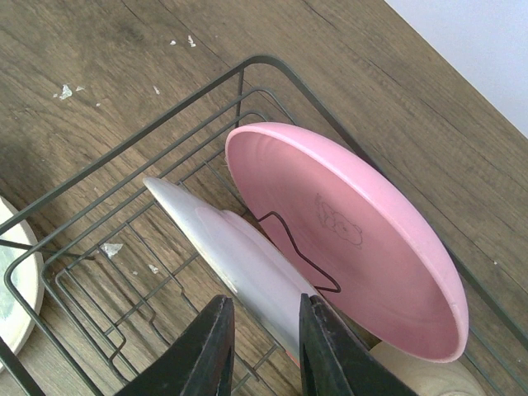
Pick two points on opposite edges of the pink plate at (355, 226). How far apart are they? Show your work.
Actual size ≈ 16.1 cm
Opposite edges: (246, 125), (464, 348)
Size in the image = √((464 - 246)² + (348 - 125)²) = 312 px
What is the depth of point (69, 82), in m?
0.320
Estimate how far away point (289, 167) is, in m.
0.228
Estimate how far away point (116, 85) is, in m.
0.328
